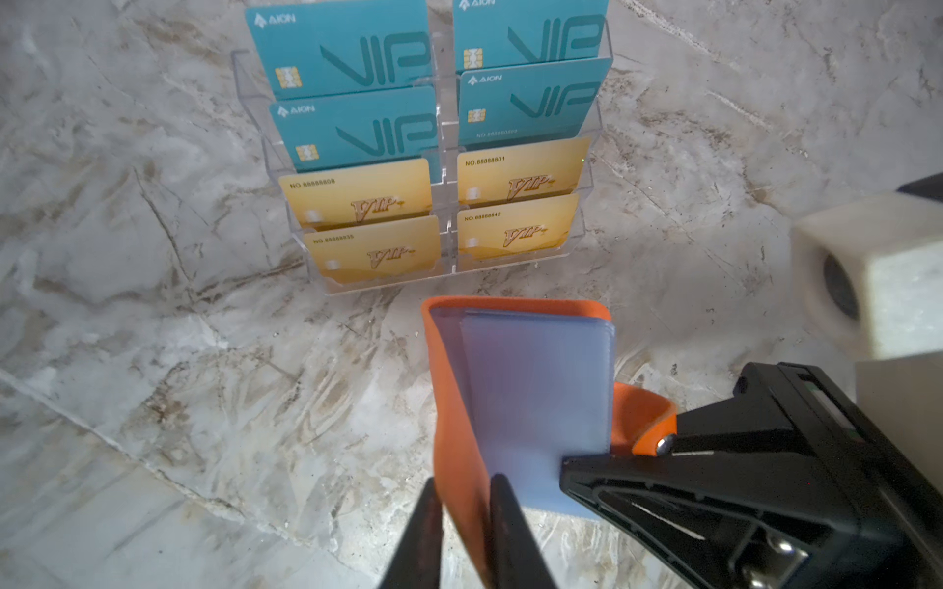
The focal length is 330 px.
Q: what is distance of the gold credit card at pixel x=532, y=170 to the camera
(A) 343 mm (B) 216 mm
A: (B)
Q: How long is the gold credit card at pixel x=532, y=170 at its longest point?
(A) 85 mm (B) 135 mm (C) 216 mm
A: (A)
Q: Can I get the width of the gold credit card at pixel x=532, y=170?
(A) 158 mm (B) 35 mm (C) 58 mm (D) 96 mm
A: (B)
